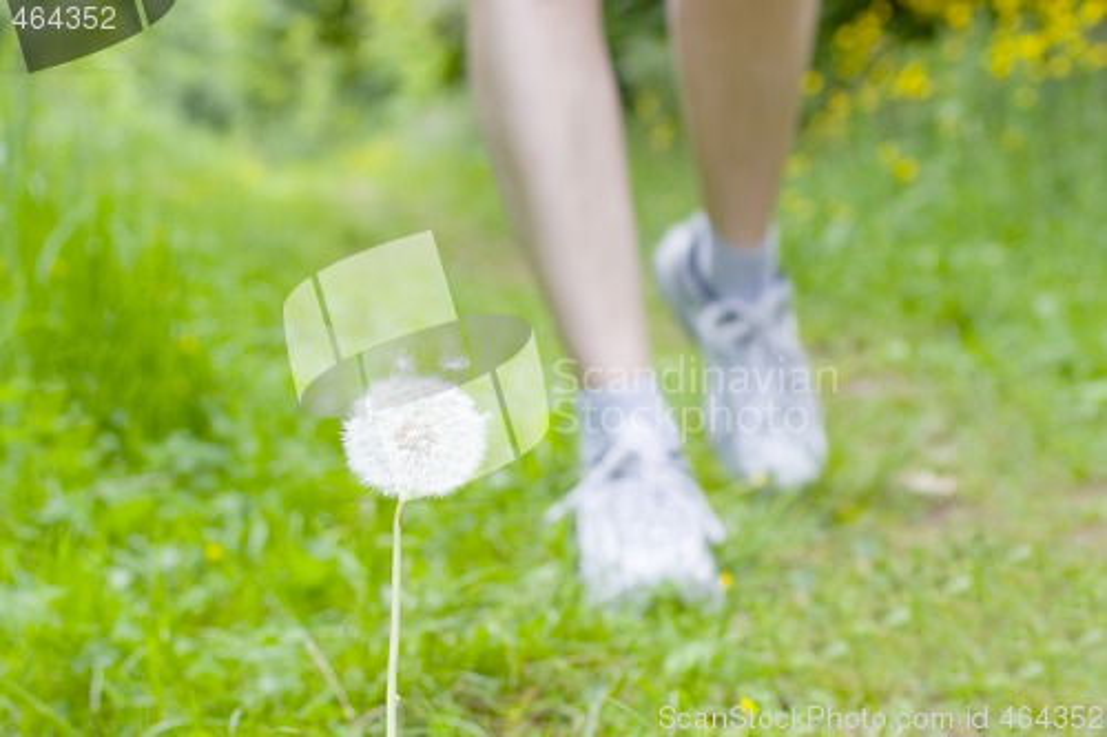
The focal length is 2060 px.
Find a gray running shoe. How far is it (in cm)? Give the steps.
Position in the image: (747, 368)
Edges: (678, 224), (800, 485)
Size in the image = √((800 - 678)² + (485 - 224)²) = 288 px
Actual size ≈ 19.7 cm
Depth = focal length × actual size / size in the image = 2060 × 19.7 / 288 = 140.9 cm
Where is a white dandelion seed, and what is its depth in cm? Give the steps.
Position in the image: (415, 437)
Edges: (344, 439), (485, 434)
Size in the image = √((485 - 344)² + (439 - 434)²) = 141 px
Actual size ≈ 5.2 cm
Depth = focal length × actual size / size in the image = 2060 × 5.2 / 141 = 76.0 cm
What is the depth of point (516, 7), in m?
1.199
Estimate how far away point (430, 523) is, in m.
1.252
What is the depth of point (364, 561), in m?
1.152
